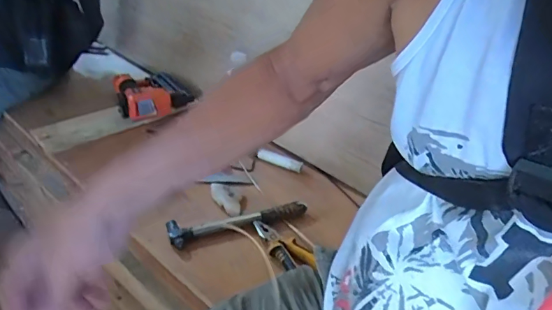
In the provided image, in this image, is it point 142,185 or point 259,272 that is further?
point 259,272

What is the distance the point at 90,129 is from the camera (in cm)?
86.0

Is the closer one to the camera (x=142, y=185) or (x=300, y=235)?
(x=142, y=185)

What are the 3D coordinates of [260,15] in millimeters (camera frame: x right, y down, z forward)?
(-34, -317, 963)

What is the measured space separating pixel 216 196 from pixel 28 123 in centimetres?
46.7

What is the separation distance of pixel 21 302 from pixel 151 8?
849mm

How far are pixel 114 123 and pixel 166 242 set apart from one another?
34.3cm

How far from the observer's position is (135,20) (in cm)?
106.0

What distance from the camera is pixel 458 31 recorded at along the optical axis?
21.1 centimetres

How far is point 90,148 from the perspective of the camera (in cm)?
82.5

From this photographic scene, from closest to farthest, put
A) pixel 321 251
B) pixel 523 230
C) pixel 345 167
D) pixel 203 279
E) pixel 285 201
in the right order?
pixel 523 230 < pixel 321 251 < pixel 203 279 < pixel 285 201 < pixel 345 167

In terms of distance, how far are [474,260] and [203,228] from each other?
475 mm

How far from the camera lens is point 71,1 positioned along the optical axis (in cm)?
87.6

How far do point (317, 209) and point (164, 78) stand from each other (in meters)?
0.522

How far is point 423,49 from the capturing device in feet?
0.770

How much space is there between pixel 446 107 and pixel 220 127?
23.8 centimetres

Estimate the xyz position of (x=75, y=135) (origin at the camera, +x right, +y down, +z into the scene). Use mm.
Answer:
(-398, -40, 840)

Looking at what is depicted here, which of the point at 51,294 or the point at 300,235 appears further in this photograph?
the point at 300,235

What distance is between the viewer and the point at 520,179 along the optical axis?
197 millimetres

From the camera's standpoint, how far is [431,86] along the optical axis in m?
0.235

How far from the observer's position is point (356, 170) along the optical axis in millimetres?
859

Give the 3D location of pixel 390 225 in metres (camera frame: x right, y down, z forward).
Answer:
(0.091, 0.056, 0.336)

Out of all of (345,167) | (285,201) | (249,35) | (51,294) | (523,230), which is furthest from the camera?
(249,35)
